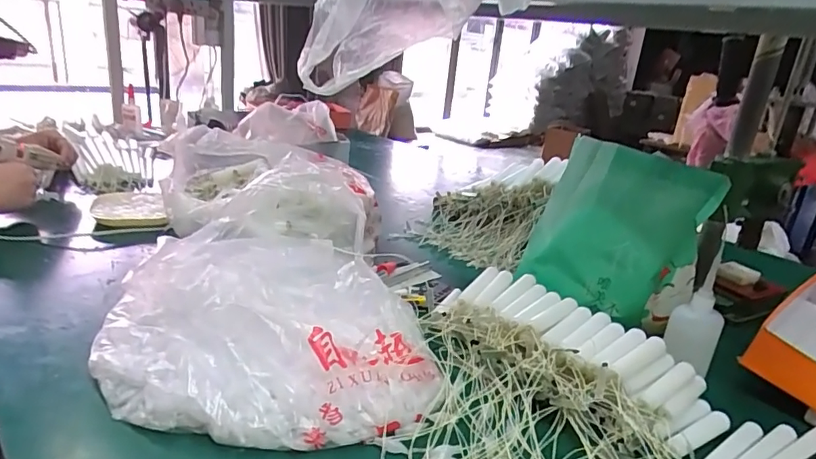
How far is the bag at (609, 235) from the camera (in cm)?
64.6
